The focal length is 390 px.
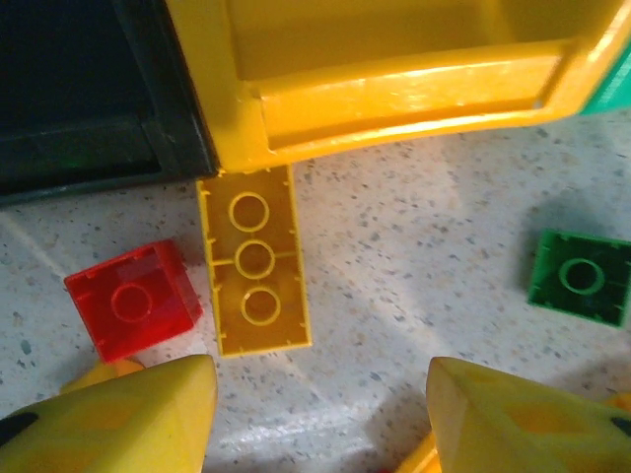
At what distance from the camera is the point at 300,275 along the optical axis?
129mm

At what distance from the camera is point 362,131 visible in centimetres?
11.7

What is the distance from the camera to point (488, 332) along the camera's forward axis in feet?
0.536

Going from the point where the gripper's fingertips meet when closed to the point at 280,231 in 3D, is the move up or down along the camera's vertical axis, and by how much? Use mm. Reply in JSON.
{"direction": "up", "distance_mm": 36}

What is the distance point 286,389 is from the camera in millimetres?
156

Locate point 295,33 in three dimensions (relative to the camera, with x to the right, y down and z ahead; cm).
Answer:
(-0.8, -7.5, 14.3)

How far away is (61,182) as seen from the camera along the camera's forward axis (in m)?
0.112

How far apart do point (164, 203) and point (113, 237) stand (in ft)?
0.075

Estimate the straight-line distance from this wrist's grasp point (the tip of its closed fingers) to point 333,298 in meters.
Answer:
0.063

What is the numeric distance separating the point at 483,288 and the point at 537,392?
97 mm

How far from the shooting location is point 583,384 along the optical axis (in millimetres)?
170

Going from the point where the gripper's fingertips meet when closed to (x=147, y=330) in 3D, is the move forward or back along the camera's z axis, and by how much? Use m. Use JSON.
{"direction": "forward", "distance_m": 0.033}

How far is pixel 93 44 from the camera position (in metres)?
0.097

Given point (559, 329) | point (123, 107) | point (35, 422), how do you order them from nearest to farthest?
point (35, 422) < point (123, 107) < point (559, 329)

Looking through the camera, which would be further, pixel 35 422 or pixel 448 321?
pixel 448 321

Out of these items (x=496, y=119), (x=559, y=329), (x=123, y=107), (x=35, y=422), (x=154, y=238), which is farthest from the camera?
(x=559, y=329)

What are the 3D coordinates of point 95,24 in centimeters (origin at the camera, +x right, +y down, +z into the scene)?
(-5.6, -5.4, 9.7)

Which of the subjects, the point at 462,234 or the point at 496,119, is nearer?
the point at 496,119

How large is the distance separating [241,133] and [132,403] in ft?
0.231

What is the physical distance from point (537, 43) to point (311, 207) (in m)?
0.090

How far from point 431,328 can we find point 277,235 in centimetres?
7.9

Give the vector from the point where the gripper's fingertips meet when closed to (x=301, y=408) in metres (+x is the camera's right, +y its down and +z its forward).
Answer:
(-0.007, 0.037, 0.064)

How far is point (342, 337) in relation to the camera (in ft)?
0.514

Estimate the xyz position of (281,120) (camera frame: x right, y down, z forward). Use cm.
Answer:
(-1.0, -3.3, 10.8)

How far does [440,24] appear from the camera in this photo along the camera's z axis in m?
0.148

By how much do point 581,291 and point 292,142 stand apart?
0.122 meters

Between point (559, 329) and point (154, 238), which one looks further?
point (559, 329)
